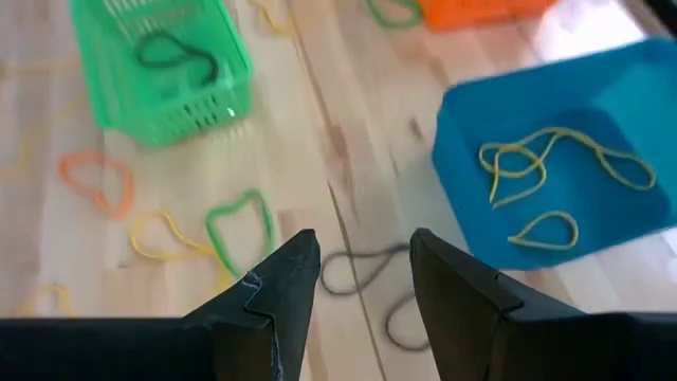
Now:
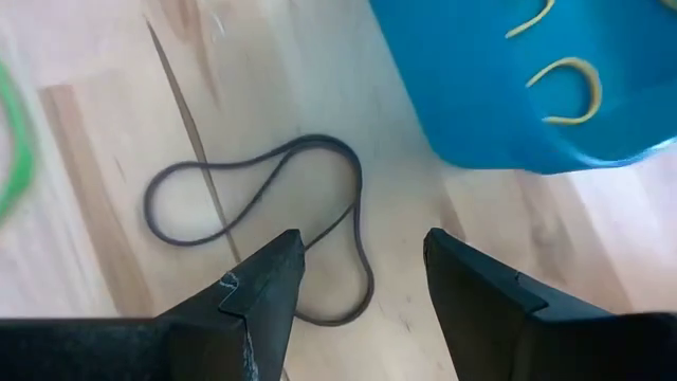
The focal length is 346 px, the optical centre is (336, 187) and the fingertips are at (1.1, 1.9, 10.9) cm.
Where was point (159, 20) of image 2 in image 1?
[334, 183]
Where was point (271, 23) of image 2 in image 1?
[388, 186]
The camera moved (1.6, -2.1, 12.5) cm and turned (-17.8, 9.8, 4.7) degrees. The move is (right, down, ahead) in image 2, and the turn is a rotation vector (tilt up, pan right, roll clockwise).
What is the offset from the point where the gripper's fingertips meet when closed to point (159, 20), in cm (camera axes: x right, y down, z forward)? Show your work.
Match in image 1: (334, 183)
Lens distortion: small
Without the rotation = (334, 183) rotated by (17.8, -9.8, -4.7) degrees = (267, 73)
Disparity in x = 267 - 159 = 108 px
Pixels from centre = 267 - 336 = -69 px
Depth = (focal length * move right - pixels from centre * move ahead) / disparity = (346 * 1.6 - (-69) * 12.5) / 108 = (553.6 - (-862.5)) / 108 = 1416.1 / 108 = 13.1 cm
Right of the camera = (x - centre x) * depth / focal length = (159 - 336) * 13.1 / 346 = -6.7 cm
Down from the camera = (y - centre y) * depth / focal length = (20 - 187) * 13.1 / 346 = -6.3 cm
From the fingertips = (right, down, depth) - fingertips = (-6.7, -6.3, 13.1) - (1.1, 1.9, 10.9) = (-7.8, -8.2, 2.2) cm
Between the fingers? no
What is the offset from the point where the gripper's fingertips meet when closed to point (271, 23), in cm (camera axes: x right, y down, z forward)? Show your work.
Match in image 1: (388, 186)
Lens distortion: small
Without the rotation = (388, 186) rotated by (17.8, -9.8, -4.7) degrees = (324, 73)
Disparity in x = 324 - 271 = 53 px
Pixels from centre = 324 - 336 = -12 px
Depth = (focal length * move right - pixels from centre * move ahead) / disparity = (346 * 1.6 - (-12) * 12.5) / 53 = (553.6 - (-150)) / 53 = 703.6 / 53 = 13.3 cm
Right of the camera = (x - centre x) * depth / focal length = (271 - 336) * 13.3 / 346 = -2.5 cm
Down from the camera = (y - centre y) * depth / focal length = (23 - 187) * 13.3 / 346 = -6.3 cm
From the fingertips = (right, down, depth) - fingertips = (-2.5, -6.3, 13.3) - (1.1, 1.9, 10.9) = (-3.6, -8.2, 2.4) cm
Between the fingers? no
